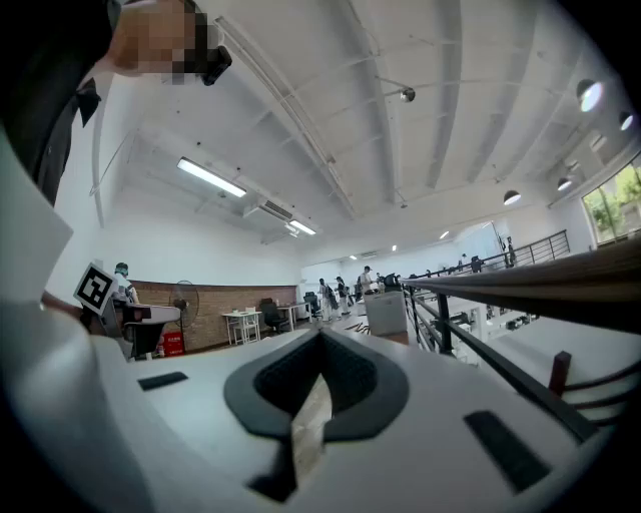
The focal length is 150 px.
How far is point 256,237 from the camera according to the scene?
174.76 inches

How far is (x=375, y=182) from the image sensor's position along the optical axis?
12.163 feet

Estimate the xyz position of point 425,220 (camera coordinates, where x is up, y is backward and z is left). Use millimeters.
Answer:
(1019, -4123, -3276)

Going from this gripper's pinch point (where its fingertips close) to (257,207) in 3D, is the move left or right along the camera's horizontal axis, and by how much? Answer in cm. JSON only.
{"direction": "left", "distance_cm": 122.9}

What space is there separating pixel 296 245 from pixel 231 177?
3.867 metres

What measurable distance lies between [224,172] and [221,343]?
3591 millimetres

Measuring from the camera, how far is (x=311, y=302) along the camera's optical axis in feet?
17.046

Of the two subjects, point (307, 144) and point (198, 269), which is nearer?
point (307, 144)

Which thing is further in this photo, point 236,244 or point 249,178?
point 236,244

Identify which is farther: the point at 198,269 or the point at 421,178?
the point at 421,178

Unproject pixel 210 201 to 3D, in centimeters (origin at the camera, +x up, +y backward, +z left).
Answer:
(115.0, -284.0, 244.0)

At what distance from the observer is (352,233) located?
5167mm

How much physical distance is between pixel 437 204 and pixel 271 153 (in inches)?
190.48

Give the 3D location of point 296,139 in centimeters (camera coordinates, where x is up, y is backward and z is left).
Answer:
(184.3, -209.6, 37.9)

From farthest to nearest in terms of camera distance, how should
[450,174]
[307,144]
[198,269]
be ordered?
1. [450,174]
2. [198,269]
3. [307,144]

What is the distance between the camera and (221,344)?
2.788 meters

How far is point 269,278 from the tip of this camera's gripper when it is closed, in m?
4.792

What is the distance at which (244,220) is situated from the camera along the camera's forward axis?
3.830 metres

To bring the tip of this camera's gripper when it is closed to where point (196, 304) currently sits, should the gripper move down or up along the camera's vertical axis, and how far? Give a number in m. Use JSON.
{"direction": "down", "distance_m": 1.016}

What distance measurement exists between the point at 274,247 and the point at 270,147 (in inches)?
131.43

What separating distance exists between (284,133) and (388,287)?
287.1 cm

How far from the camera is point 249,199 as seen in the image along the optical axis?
3194mm

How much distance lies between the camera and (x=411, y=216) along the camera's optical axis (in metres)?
4.347

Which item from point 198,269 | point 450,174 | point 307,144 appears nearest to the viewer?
point 307,144

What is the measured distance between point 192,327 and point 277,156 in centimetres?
376.1

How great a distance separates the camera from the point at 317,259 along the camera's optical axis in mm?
5586

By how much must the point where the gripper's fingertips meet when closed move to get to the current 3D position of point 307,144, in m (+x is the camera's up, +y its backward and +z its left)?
(1.893, -2.124, 0.203)
